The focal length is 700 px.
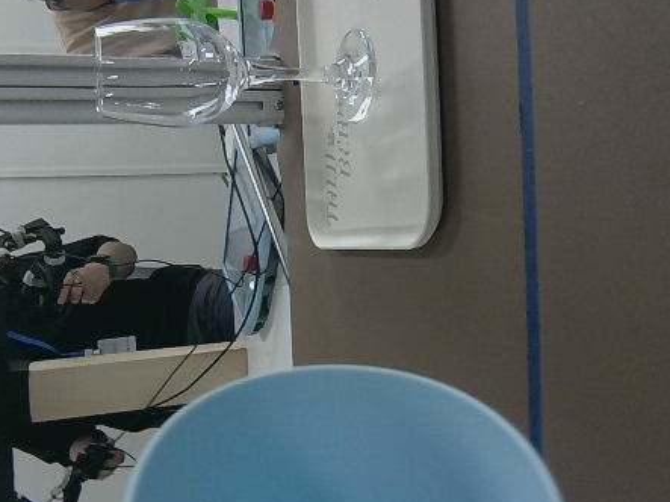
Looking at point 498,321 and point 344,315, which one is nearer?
point 498,321

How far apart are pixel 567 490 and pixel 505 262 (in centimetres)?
12.0

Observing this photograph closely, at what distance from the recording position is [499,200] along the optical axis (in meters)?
0.393

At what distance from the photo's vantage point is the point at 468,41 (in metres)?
0.412

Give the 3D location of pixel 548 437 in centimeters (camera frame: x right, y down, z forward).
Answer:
(10.8, 9.5, 36.5)

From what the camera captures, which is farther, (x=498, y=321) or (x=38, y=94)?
(x=38, y=94)

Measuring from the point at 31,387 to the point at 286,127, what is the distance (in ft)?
2.543

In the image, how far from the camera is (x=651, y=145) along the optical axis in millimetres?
296

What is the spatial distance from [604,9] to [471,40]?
10.3 centimetres

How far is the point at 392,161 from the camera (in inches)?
19.86

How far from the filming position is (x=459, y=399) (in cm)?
19.5

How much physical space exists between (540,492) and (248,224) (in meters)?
0.982

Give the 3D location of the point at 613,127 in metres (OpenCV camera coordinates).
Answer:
(0.120, -0.053, 0.314)

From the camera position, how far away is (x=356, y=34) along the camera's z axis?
545 millimetres

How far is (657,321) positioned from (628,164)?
6.7cm

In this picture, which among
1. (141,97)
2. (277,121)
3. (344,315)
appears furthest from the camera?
(277,121)

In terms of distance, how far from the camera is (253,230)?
112.4cm

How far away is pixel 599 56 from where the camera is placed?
0.319 meters

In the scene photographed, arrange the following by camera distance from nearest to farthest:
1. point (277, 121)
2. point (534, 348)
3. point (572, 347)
point (572, 347) → point (534, 348) → point (277, 121)

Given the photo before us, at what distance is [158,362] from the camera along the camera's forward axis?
1.267m

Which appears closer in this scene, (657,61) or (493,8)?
(657,61)

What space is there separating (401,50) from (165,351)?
3.168 feet

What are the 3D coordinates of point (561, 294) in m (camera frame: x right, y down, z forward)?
(0.110, 0.021, 0.350)
